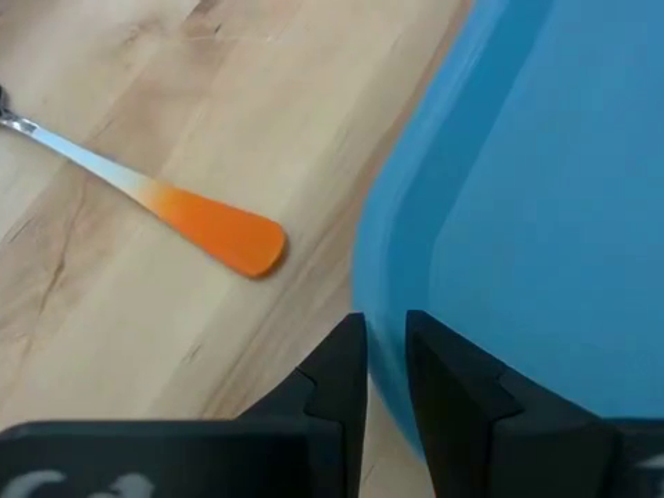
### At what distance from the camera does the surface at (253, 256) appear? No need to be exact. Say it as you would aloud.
Six inches

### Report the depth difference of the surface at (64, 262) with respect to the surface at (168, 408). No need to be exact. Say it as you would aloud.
One inch

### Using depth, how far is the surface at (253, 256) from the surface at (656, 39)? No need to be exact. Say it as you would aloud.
Six inches

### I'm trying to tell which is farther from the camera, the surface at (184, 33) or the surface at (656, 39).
The surface at (184, 33)

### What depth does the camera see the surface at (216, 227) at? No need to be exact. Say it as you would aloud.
Six inches

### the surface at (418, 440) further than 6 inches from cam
No

